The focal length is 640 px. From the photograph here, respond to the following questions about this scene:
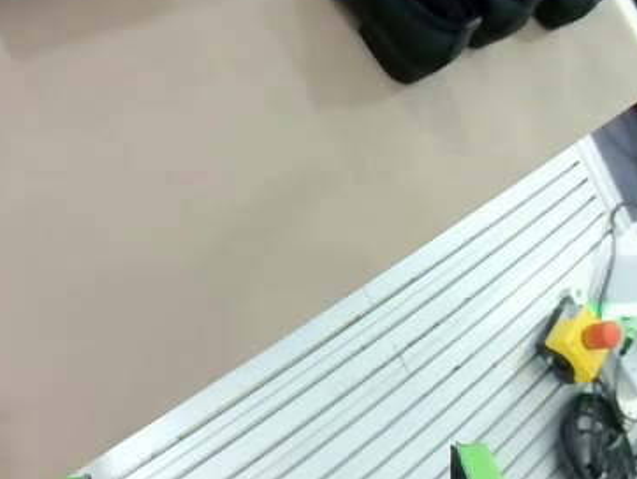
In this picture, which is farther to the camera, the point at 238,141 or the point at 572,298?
the point at 572,298

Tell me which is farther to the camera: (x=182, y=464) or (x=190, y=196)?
(x=182, y=464)

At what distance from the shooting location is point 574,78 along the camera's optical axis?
777mm

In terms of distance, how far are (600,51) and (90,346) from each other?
30.34 inches

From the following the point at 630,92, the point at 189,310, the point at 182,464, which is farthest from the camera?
the point at 630,92

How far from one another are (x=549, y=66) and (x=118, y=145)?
1.791ft

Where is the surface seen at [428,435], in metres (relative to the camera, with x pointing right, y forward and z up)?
(0.130, 0.713, -0.225)

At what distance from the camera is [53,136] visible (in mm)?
451

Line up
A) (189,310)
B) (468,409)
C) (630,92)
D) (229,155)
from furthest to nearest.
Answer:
(630,92) > (468,409) > (229,155) > (189,310)

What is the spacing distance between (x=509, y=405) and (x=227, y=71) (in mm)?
540

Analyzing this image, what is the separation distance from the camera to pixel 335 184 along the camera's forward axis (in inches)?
22.05

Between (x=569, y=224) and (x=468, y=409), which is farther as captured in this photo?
(x=569, y=224)

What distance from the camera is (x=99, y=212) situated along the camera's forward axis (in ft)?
1.498

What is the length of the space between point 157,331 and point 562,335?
55.5cm

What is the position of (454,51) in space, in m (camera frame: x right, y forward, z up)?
(0.129, 0.577, 0.176)

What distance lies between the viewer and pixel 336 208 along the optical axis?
55.6cm

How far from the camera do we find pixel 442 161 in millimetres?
628

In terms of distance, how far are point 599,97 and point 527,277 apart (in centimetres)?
26.4

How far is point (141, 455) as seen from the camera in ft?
1.835

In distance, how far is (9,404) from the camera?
0.394 m

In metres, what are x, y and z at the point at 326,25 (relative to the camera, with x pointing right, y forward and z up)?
(0.010, 0.597, 0.207)

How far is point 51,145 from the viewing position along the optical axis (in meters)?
0.449

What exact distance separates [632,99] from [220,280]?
683 mm
